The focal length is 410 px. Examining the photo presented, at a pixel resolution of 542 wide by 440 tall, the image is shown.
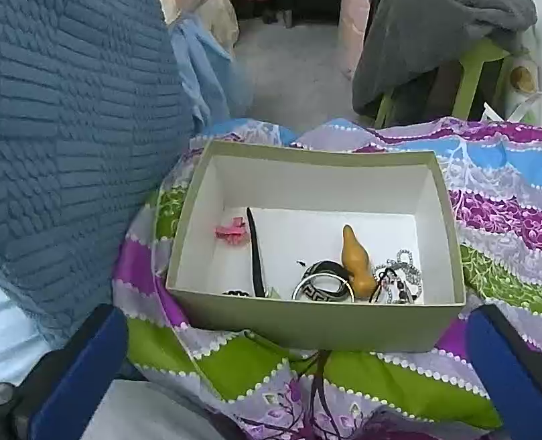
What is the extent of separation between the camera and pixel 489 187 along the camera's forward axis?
501 millimetres

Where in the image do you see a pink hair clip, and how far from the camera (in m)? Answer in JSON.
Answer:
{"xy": [232, 230], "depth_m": 0.469}

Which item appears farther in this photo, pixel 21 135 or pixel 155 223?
pixel 155 223

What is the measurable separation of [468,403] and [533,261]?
0.691ft

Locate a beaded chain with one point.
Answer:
(401, 278)

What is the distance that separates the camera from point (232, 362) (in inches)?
12.33

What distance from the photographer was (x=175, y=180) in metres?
0.401

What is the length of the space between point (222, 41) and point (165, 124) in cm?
51.6

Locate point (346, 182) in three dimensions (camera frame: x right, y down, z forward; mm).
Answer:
(82, -41, 443)

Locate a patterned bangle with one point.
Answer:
(322, 289)

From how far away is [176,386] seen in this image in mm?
314

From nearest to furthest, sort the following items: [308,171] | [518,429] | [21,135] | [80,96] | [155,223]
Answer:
[518,429] < [21,135] < [80,96] < [155,223] < [308,171]

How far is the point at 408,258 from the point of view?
44.8 cm

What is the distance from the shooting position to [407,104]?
3.385 ft

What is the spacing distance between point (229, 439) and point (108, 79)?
0.328 metres

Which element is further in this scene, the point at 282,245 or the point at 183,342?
the point at 282,245

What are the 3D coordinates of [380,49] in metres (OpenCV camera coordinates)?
(0.276, -0.429, 0.954)

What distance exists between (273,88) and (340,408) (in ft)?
3.951

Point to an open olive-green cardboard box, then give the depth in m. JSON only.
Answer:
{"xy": [319, 326], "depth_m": 0.337}

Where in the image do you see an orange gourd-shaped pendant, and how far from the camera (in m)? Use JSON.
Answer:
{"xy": [356, 262], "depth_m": 0.427}

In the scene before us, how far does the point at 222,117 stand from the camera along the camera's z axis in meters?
0.707

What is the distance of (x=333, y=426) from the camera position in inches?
13.96
